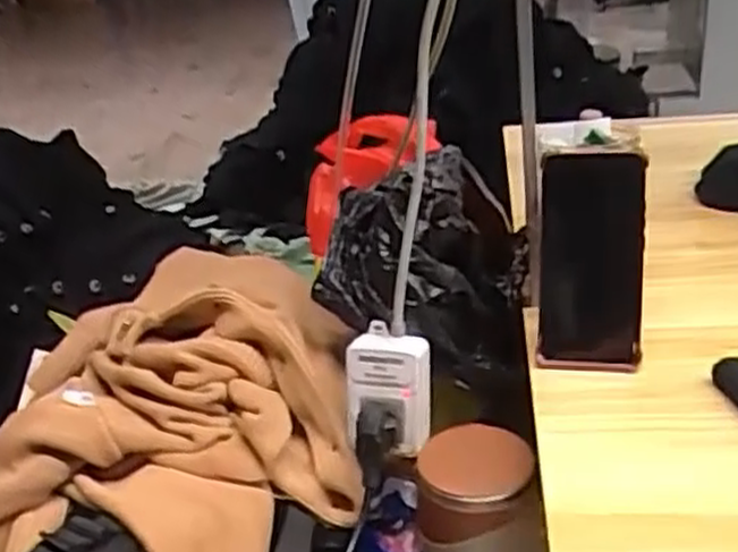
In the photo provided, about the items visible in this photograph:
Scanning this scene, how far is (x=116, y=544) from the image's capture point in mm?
579

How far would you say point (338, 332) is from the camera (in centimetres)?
76.2

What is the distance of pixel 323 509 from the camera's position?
2.203ft

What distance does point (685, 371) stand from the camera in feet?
2.12

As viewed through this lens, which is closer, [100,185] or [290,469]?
[290,469]

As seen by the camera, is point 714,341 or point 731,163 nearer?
point 714,341

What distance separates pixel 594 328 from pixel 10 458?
2.563ft

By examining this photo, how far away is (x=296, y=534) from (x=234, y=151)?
2.12 metres

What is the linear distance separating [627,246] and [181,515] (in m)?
0.62

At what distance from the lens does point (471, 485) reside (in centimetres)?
62.9

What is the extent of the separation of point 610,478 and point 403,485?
24.6 cm

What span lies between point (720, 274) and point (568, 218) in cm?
22.2

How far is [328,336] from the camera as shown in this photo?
0.77 meters

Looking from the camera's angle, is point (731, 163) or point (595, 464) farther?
point (731, 163)

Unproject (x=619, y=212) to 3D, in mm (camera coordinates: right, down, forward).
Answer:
(270, -68, 948)

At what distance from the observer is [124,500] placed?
62.0 cm

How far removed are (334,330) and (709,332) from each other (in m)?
0.31

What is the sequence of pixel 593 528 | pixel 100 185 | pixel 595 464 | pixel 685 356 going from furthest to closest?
pixel 100 185 → pixel 685 356 → pixel 595 464 → pixel 593 528

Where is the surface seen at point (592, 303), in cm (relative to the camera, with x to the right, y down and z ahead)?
(29.1, 3.5, 114.3)

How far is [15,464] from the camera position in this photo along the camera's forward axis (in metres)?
0.66

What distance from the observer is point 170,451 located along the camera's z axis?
26.23 inches

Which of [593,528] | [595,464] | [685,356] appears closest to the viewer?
[593,528]

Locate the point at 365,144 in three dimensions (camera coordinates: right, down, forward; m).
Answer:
(-0.004, -0.150, 1.010)
